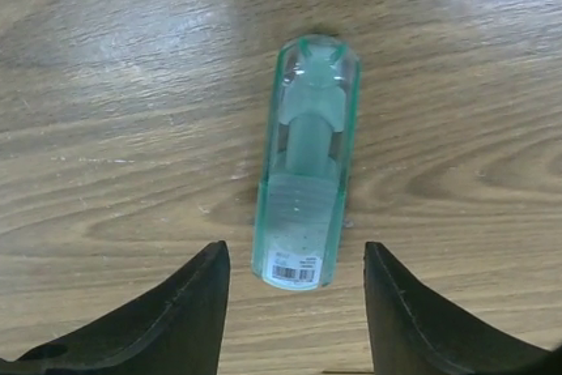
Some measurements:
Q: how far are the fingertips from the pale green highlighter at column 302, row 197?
0.7in
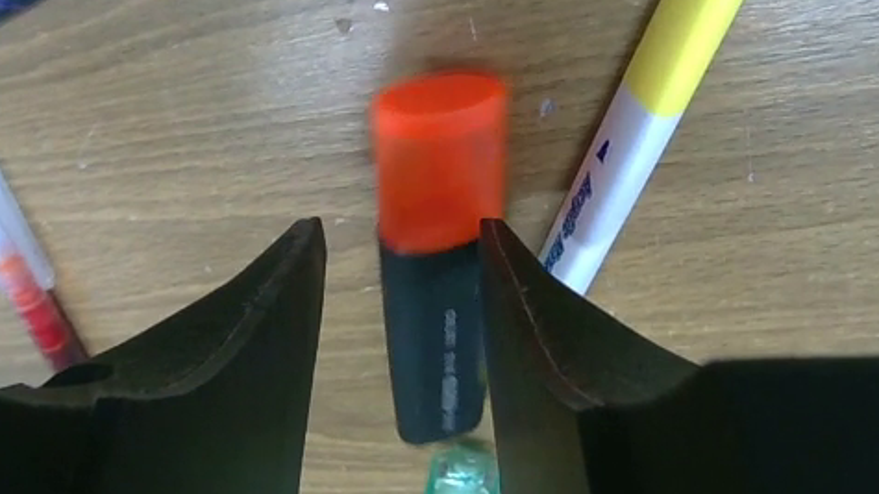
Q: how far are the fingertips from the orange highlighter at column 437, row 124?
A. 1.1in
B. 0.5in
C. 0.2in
A
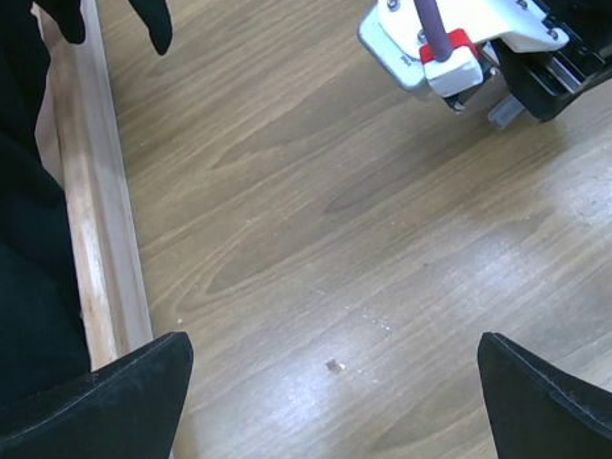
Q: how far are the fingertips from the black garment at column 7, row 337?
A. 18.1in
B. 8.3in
B
